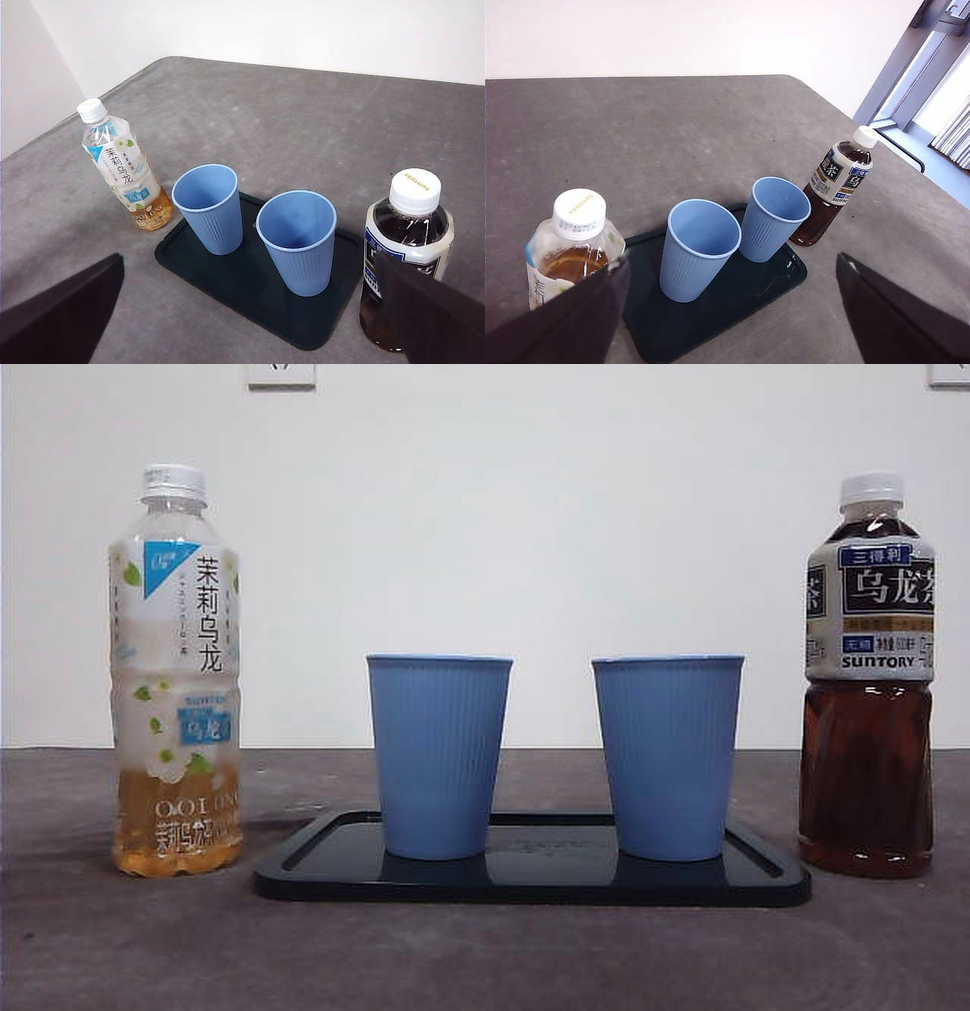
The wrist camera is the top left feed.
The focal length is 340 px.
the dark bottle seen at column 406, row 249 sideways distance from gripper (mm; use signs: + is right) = 109
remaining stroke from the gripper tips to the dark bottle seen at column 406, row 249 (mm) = 100
